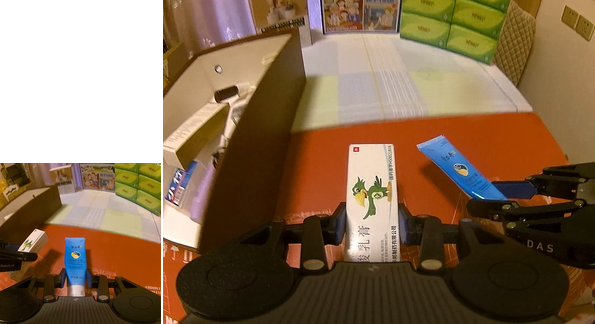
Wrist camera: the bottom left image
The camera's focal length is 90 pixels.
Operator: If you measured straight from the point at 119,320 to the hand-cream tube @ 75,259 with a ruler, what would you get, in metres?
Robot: About 0.126m apart.
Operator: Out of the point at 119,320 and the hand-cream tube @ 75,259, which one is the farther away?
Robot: the hand-cream tube @ 75,259
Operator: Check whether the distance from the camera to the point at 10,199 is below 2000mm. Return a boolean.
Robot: true
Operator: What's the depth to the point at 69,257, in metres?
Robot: Its depth is about 0.159m.
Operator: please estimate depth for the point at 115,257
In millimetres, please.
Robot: Roughly 224mm from the viewpoint.
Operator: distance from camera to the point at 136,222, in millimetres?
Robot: Looks like 297mm.
